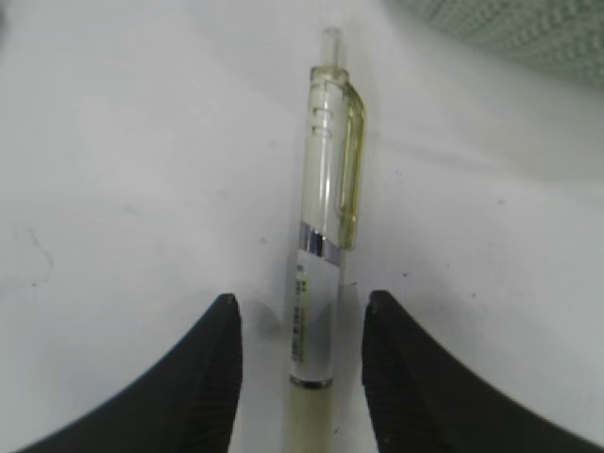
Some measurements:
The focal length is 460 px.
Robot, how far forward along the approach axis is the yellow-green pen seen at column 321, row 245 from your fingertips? 7 millimetres
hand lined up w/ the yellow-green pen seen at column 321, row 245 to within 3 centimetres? yes
